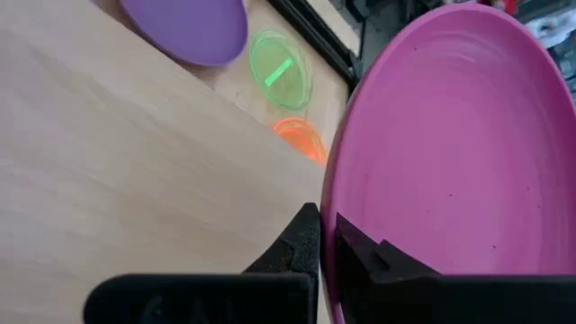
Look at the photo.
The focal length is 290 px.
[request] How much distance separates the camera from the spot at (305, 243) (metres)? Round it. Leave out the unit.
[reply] 0.07
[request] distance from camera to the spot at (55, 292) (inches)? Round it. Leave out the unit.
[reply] 5
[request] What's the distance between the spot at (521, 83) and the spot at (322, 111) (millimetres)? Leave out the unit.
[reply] 431
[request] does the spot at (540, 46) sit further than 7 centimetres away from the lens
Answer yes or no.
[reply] yes
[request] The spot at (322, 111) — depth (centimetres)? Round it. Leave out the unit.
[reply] 58
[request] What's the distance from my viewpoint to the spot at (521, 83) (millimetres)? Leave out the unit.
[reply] 158
